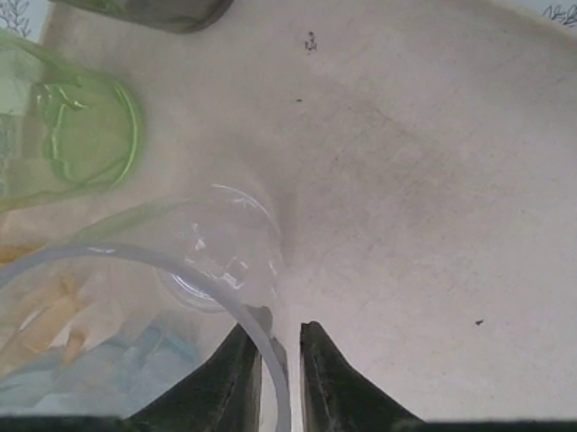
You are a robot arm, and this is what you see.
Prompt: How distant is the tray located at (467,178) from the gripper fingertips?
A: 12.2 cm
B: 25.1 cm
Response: A

